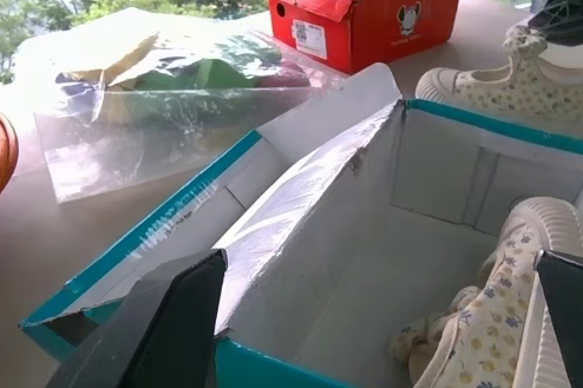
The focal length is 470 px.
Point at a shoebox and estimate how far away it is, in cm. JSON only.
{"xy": [346, 30], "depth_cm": 43.3}
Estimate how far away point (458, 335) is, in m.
0.19
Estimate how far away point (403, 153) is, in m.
0.30
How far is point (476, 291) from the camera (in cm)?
22.1
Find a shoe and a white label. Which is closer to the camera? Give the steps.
Shoe: at (484, 360), depth ≈ 18.6 cm
White label: at (309, 35), depth ≈ 45.7 cm
Compare the depths: 18.6 < 45.7
Closer to the camera: shoe
